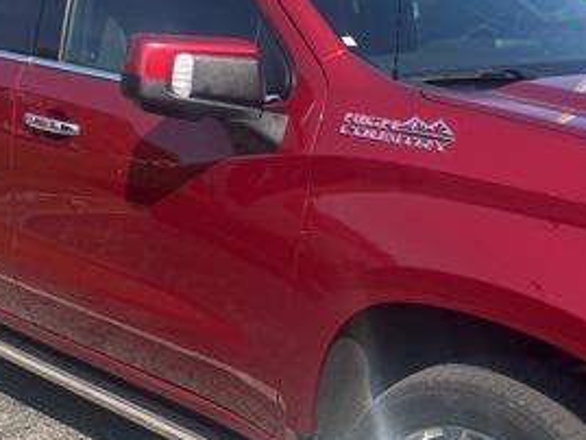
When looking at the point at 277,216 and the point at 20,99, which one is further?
the point at 20,99

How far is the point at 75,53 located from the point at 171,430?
1.19 meters

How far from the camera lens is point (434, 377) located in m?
2.63

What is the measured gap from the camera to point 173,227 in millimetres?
3199

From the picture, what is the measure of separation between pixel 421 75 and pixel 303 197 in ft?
1.55

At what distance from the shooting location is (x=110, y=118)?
3367mm

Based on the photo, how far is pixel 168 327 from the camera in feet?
10.9

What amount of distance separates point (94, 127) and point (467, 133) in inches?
49.7

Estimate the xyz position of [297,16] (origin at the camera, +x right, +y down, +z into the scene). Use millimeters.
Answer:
(12, -525, 3064)

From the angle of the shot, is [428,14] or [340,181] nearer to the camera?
[340,181]

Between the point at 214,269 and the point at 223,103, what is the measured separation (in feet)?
1.51

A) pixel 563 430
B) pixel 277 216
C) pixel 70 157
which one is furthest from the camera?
pixel 70 157

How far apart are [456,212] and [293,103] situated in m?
0.61

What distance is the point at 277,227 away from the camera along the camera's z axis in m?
2.91

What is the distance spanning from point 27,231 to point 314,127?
1.27m

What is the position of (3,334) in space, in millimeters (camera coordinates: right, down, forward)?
(-1020, 403, 4188)

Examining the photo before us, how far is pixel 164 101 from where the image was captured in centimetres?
286

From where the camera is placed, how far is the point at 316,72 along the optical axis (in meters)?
2.94

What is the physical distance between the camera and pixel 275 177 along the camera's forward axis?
2918mm

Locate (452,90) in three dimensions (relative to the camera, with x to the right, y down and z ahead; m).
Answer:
(0.38, -0.31, 2.85)

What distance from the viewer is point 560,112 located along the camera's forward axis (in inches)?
105

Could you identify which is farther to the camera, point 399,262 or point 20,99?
point 20,99

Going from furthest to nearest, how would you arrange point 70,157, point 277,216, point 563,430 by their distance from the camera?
1. point 70,157
2. point 277,216
3. point 563,430
